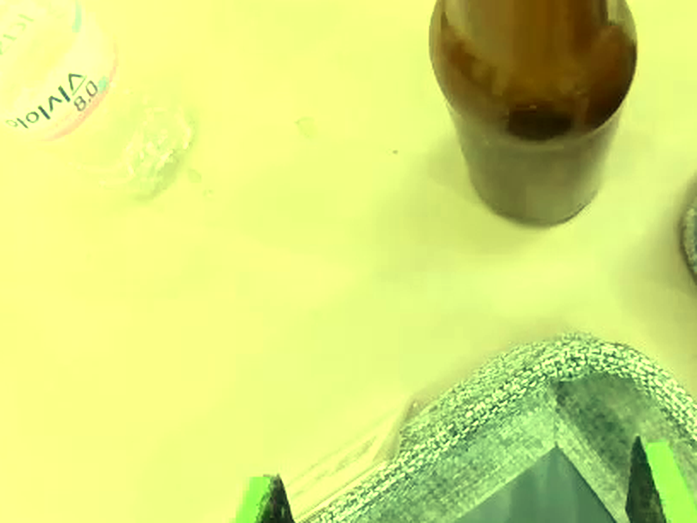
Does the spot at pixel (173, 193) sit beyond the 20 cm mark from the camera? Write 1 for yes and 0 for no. 1
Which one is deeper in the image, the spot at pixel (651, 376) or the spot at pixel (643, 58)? The spot at pixel (643, 58)
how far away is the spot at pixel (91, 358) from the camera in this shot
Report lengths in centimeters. 28.6 cm
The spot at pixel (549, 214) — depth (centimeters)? 22.3 cm
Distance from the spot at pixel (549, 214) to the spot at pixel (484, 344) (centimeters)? 5.7 cm
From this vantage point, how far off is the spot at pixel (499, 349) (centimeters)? 23.6 cm
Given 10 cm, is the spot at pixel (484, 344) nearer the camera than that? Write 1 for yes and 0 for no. 0
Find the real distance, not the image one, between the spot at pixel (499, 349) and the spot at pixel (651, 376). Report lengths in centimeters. 9.0 cm
